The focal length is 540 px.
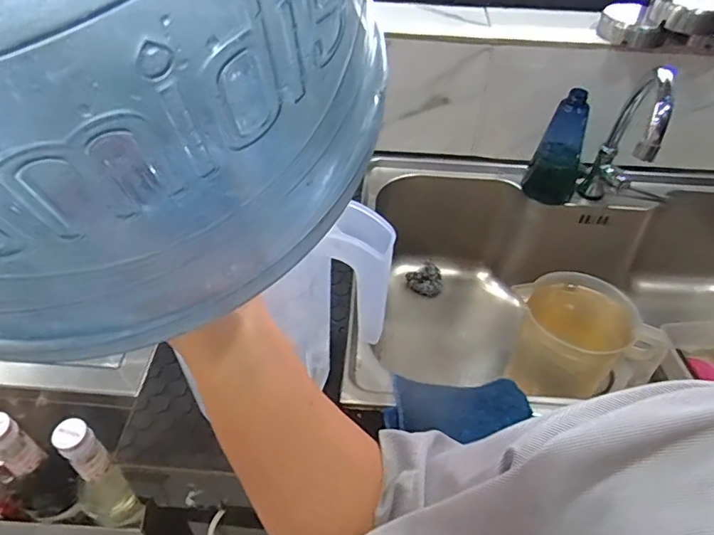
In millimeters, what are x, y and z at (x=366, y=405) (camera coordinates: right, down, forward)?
(11, 152, 595)

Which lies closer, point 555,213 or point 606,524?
point 606,524

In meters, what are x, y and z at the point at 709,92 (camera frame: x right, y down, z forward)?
(0.557, -0.277, 0.849)

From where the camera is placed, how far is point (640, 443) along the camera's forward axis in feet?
0.809

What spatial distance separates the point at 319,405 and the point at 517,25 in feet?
2.573

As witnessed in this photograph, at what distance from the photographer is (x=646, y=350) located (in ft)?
2.448

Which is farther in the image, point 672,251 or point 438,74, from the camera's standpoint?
point 672,251

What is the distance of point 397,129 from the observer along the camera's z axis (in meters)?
0.910

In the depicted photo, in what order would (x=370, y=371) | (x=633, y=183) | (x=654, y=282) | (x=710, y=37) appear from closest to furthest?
(x=370, y=371), (x=710, y=37), (x=633, y=183), (x=654, y=282)

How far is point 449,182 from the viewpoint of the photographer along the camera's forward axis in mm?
926

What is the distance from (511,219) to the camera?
3.182ft

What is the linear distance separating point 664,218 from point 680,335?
0.674 feet

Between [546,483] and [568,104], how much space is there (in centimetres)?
69.3

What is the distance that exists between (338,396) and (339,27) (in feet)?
1.587

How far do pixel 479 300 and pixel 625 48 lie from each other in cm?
47.8

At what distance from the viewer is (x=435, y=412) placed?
22.91 inches

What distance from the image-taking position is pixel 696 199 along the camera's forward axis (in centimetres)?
95.8

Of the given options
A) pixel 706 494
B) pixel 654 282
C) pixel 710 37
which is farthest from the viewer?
pixel 654 282

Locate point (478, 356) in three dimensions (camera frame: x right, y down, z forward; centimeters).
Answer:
(21.4, 15.7, 94.6)

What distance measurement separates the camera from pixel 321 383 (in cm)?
59.4

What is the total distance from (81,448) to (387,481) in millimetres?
337

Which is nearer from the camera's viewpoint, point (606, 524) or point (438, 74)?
point (606, 524)

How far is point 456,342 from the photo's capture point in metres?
0.961
